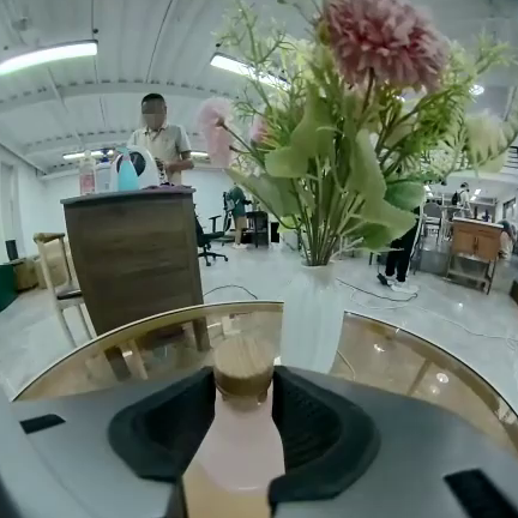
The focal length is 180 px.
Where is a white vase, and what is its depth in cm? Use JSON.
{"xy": [311, 318], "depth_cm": 15.2}
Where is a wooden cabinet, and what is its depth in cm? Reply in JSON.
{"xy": [136, 266], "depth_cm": 59.7}
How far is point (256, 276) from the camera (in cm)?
194.8
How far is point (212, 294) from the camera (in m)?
1.539
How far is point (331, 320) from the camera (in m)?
0.150
